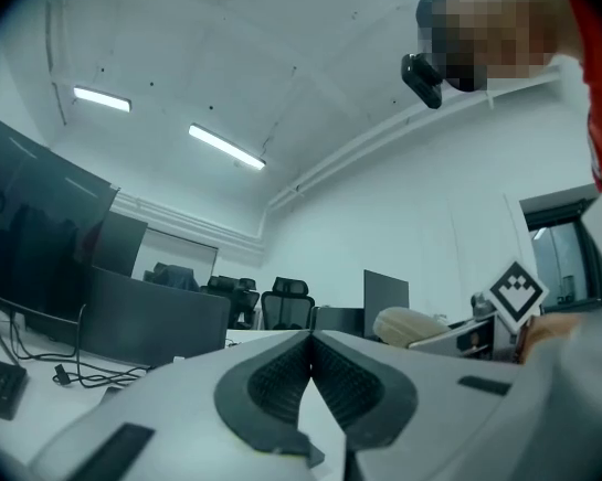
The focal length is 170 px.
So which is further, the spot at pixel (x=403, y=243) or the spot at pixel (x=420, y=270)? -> The spot at pixel (x=403, y=243)
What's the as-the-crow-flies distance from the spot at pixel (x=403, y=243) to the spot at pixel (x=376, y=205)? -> 0.59 m
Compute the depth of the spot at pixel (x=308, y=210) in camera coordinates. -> 2.84 m
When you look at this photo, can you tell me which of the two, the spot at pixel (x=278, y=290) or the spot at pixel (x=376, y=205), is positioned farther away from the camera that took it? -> The spot at pixel (x=376, y=205)
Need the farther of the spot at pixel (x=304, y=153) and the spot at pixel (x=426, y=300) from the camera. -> The spot at pixel (x=304, y=153)
